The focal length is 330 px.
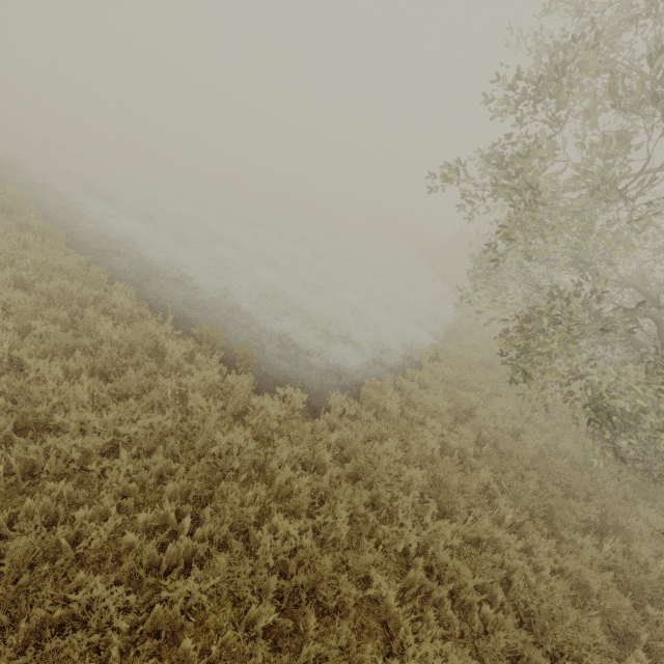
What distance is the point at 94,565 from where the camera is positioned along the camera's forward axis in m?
3.36

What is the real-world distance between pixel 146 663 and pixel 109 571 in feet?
3.47

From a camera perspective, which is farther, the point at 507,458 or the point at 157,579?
the point at 507,458

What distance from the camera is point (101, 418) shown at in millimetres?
4188

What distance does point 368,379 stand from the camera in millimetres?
8547

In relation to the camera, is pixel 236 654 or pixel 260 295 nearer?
pixel 236 654

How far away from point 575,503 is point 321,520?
5.38 meters

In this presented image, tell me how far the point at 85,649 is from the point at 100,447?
81.5 inches

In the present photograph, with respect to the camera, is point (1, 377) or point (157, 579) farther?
point (1, 377)

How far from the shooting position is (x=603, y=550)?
5785 mm

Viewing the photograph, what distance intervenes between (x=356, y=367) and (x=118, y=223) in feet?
31.9

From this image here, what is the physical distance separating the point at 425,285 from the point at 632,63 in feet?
49.5

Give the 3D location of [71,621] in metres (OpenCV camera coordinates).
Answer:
(-2.30, 2.56, 2.93)

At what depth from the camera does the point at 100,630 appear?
2.99m

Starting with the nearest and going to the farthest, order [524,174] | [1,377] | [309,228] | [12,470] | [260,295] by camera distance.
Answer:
[12,470]
[1,377]
[524,174]
[260,295]
[309,228]

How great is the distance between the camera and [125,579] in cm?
311

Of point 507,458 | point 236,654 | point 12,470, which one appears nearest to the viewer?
point 236,654

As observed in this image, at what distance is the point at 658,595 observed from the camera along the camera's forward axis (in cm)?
545

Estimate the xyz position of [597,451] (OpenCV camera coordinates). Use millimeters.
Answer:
(6147, 2779, 7699)

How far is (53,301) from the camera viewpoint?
244 inches

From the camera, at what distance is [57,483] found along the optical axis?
12.7 ft
